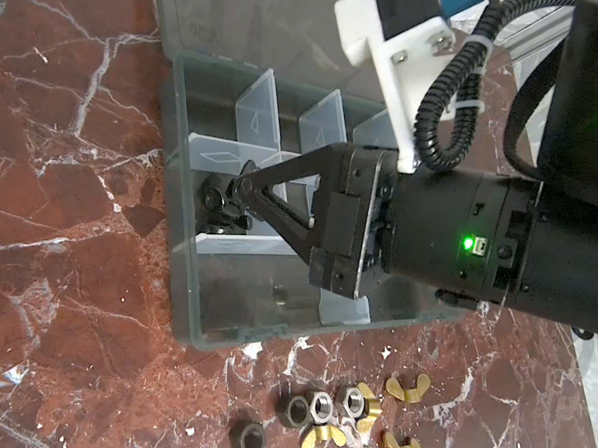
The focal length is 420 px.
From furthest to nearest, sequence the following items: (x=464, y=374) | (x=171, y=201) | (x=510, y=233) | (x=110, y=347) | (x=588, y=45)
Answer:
(x=464, y=374)
(x=171, y=201)
(x=110, y=347)
(x=510, y=233)
(x=588, y=45)

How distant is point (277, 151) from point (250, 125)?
1.86 inches

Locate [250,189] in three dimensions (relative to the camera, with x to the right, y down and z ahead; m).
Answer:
(-0.033, -0.021, 0.275)

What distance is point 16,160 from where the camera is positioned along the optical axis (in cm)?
25.3

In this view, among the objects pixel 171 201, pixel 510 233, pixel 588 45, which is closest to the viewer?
pixel 588 45

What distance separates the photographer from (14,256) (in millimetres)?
240

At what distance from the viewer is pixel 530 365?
60.6cm

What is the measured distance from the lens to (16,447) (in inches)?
8.61

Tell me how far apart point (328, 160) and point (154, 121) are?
170mm

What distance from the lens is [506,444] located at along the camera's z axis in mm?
533

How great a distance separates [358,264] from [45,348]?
19.6 centimetres

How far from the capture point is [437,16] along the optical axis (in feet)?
0.688

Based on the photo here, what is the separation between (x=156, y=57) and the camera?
1.111 ft

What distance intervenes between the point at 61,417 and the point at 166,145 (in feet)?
0.622

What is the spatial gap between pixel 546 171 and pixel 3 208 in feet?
0.934

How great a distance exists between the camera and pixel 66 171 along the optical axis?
0.892 ft

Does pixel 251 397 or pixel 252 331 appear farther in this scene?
pixel 251 397

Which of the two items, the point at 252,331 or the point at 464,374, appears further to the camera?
the point at 464,374

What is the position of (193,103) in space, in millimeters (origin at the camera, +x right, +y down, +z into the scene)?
(-90, -94, 348)

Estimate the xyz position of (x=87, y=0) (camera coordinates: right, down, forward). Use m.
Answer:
(-0.162, -0.161, 0.310)

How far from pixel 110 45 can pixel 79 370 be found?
0.227 metres

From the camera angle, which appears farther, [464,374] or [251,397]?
[464,374]

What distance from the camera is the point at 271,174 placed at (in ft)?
0.858
